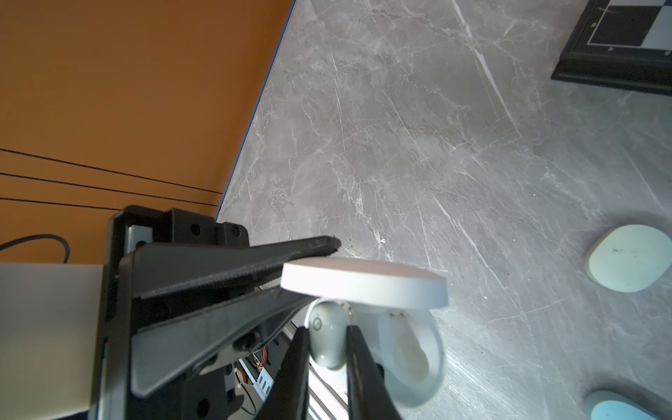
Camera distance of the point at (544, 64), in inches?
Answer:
Seen from the camera, the point at (544, 64) lies at a depth of 10.8 in.
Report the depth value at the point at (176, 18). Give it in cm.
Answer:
From the viewpoint of this photo, the point at (176, 18) is 43.6 cm away.
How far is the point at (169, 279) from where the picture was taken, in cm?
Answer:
Relative to the camera, the point at (169, 279) sits at a depth of 9.0 cm.
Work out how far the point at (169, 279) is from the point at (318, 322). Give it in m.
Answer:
The direct distance between the point at (169, 279) and the point at (318, 322) works out to 0.059 m.
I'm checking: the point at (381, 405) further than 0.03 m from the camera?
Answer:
yes
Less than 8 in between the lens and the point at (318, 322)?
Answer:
yes
